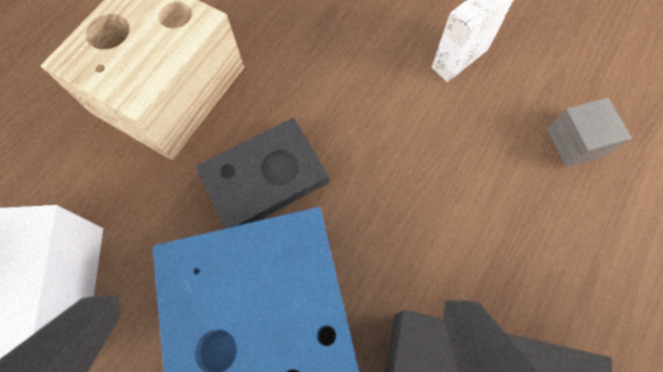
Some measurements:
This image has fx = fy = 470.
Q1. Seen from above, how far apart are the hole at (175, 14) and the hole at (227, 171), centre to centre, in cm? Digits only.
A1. 10.1

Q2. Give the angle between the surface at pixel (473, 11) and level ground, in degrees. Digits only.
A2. 0

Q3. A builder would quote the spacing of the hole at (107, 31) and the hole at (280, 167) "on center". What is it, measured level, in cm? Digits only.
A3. 13.9

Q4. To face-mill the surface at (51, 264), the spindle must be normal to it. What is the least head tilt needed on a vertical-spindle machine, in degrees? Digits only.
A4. 89

